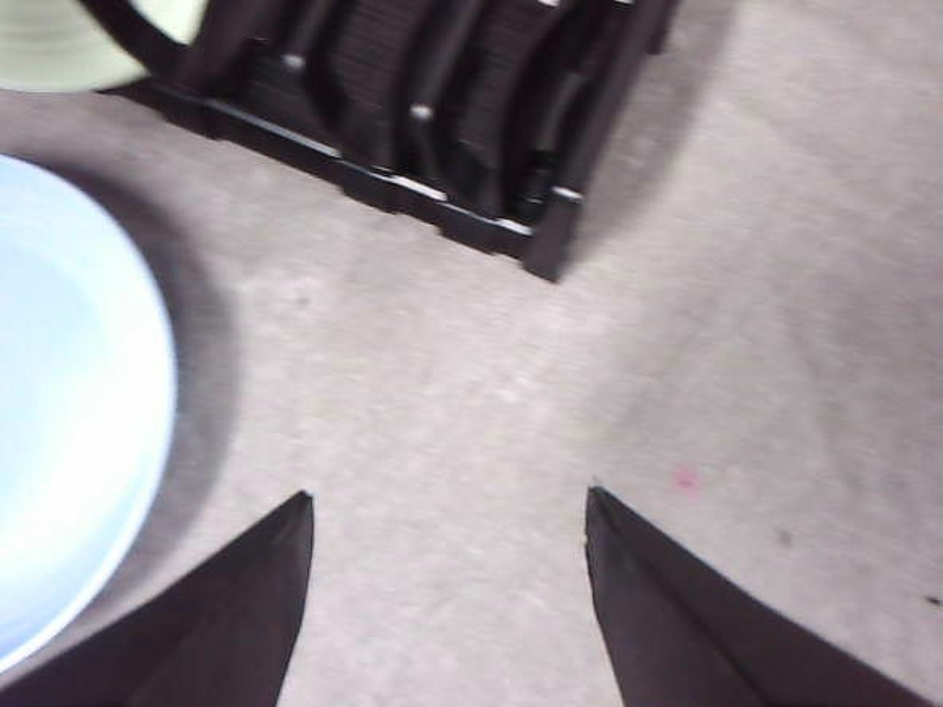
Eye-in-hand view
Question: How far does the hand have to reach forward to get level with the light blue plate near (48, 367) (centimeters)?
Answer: approximately 15.5 centimeters

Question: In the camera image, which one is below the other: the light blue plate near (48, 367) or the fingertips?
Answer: the fingertips

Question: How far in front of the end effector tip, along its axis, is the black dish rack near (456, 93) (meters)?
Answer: approximately 0.135 meters

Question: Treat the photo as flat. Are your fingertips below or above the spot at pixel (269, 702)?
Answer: above

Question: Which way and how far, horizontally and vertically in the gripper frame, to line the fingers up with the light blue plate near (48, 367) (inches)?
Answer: left: 6.1 inches and down: 1.5 inches

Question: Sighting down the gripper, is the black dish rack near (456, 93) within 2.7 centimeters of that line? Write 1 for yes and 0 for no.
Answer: 0

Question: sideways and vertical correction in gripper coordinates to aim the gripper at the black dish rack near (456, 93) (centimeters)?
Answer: right: 0.3 centimeters and up: 6.3 centimeters

